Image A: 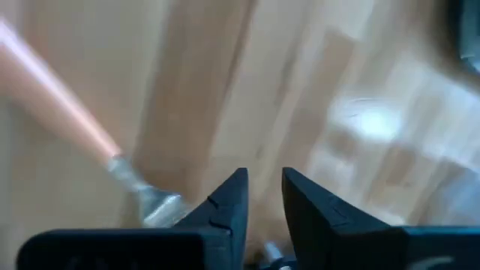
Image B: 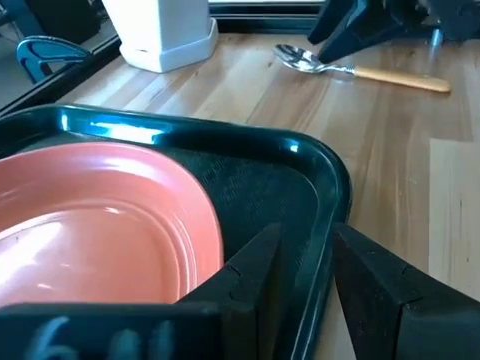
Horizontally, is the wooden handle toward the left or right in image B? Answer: Right
